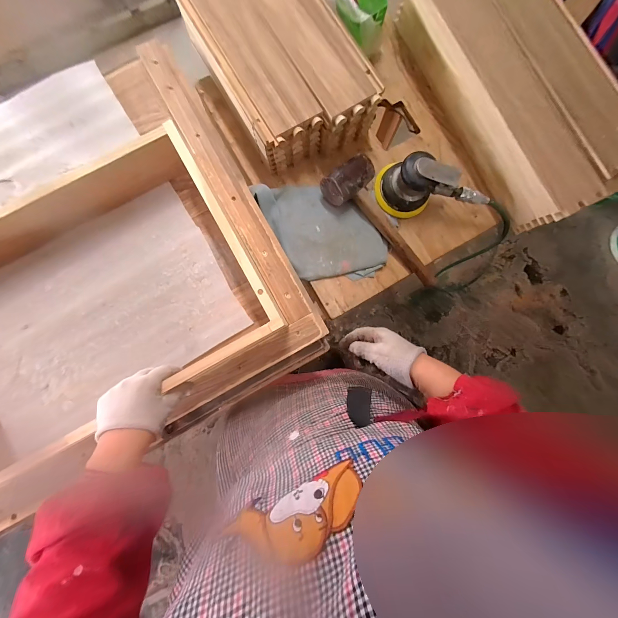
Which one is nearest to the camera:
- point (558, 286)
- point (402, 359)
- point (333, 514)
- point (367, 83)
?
point (333, 514)

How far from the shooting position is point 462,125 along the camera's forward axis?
1.848 feet

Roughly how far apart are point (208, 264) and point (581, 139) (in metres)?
0.72

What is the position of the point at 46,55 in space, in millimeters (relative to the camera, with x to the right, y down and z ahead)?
(-1254, -1211, 1303)

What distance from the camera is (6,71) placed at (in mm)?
1261

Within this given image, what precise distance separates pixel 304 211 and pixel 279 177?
0.09 metres

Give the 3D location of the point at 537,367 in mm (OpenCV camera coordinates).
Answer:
(1078, 275, 1288)

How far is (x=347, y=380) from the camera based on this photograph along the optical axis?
57.6 centimetres

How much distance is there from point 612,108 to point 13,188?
43.51 inches

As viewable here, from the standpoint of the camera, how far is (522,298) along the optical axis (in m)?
1.32

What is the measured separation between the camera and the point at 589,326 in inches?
51.24

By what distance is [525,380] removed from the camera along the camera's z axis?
1302 millimetres

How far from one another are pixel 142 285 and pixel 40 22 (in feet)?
5.62

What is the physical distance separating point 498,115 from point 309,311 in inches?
19.29

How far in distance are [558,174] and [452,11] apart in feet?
1.15

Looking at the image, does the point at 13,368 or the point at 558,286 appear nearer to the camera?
the point at 13,368

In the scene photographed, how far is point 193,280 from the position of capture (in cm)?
49.7

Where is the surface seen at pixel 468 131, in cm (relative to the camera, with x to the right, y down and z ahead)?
(32.6, -36.4, 55.9)

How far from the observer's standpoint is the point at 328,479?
0.23 m

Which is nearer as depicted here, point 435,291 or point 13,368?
point 13,368

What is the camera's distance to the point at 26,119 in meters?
0.53

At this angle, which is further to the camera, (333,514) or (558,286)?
(558,286)

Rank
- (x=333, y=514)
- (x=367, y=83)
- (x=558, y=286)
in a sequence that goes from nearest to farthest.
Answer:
1. (x=333, y=514)
2. (x=367, y=83)
3. (x=558, y=286)
